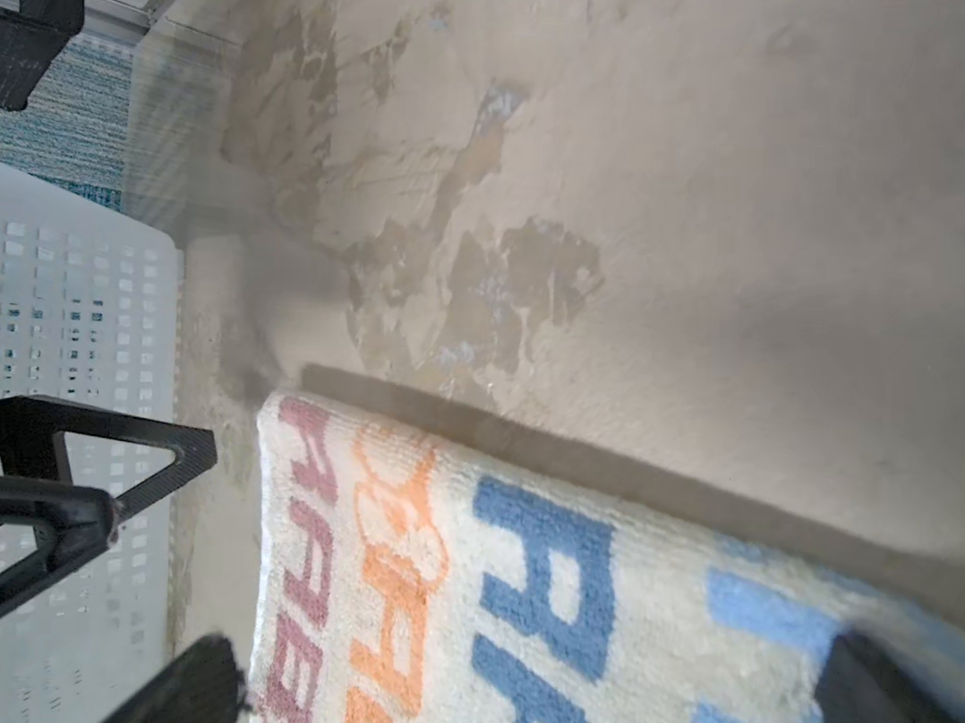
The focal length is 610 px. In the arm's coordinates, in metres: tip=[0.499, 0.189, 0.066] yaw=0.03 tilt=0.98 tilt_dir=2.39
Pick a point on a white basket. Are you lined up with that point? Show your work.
White basket: at (71, 271)
Spot straight below the gripper: (663, 625)
Error right in the picture ≈ -0.358 m
Error up in the picture ≈ 0.126 m
Picture right, in the arm's axes = (cos(yaw), sin(yaw)) = (cos(0.03), sin(0.03)) = (1.000, 0.030)
Picture up, in the arm's axes = (-sin(yaw), cos(yaw)) = (-0.030, 1.000)
Move = error right × picture right + error up × picture up = -0.358 × (1.000, 0.030) + 0.126 × (-0.030, 1.000) = (-0.362, 0.115) m
Goal = tip + move = (0.499, 0.189) + (-0.362, 0.115) = (0.137, 0.304) m
Distance to move = √((-0.362)² + 0.115²) = 0.380 m
Lined up (within 0.02 m)? 0.380 ≥ 0.02, so no
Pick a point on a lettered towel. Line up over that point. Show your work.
Lettered towel: at (536, 667)
Spot straight below the gripper: (663, 625)
Error right in the picture ≈ -0.037 m
Error up in the picture ≈ -0.016 m
Picture right, in the arm's axes = (cos(yaw), sin(yaw)) = (cos(0.03), sin(0.03)) = (1.000, 0.030)
Picture up, in the arm's axes = (-sin(yaw), cos(yaw)) = (-0.030, 1.000)
Move = error right × picture right + error up × picture up = -0.037 × (1.000, 0.030) + (-0.016) × (-0.030, 1.000) = (-0.037, -0.017) m
Goal = tip + move = (0.499, 0.189) + (-0.037, -0.017) = (0.462, 0.172) m
Distance to move = √((-0.037)² + (-0.017)²) = 0.041 m
Already lined up (within 0.02 m)? 0.041 ≥ 0.02, so no
